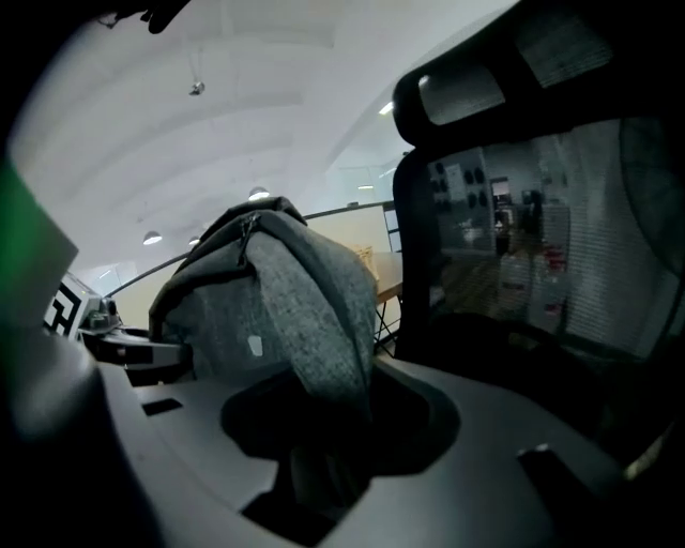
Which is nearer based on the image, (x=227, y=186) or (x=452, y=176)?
(x=452, y=176)

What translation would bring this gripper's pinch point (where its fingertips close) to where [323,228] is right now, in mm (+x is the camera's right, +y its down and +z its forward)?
(-107, -323, 781)

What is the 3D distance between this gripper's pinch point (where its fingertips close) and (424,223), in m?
0.270

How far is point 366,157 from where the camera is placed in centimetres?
349.1

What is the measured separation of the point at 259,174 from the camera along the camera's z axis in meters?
4.372

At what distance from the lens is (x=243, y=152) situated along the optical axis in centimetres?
307.8

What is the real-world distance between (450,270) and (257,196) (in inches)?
172.99

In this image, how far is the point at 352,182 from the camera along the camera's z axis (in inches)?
145.72

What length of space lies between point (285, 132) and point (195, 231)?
557.7 cm

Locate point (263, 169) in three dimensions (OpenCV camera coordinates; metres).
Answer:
(-2.476, -3.303, 4.169)

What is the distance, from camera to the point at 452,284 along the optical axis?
0.230 metres

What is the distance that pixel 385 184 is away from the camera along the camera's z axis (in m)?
3.982

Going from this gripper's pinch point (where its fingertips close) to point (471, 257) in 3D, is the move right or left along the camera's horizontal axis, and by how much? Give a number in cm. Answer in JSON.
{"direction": "right", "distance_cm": 19.1}

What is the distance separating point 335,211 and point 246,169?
16.044 feet

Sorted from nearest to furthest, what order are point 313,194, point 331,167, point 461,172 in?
point 461,172
point 331,167
point 313,194

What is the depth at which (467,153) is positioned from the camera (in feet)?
0.558

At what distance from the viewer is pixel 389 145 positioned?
10.589 feet

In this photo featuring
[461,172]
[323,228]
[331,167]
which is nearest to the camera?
[461,172]

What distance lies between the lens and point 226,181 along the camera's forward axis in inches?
152.87

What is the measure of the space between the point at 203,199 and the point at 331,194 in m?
4.523

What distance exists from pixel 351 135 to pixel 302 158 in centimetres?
209.2

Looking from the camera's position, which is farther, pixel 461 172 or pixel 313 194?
pixel 313 194

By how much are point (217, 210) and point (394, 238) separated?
7140 mm

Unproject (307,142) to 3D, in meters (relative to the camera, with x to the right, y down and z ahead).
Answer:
(-0.758, -2.790, 2.773)

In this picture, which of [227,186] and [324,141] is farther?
[227,186]

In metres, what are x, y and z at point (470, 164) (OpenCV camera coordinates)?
(0.184, -0.163, 0.171)
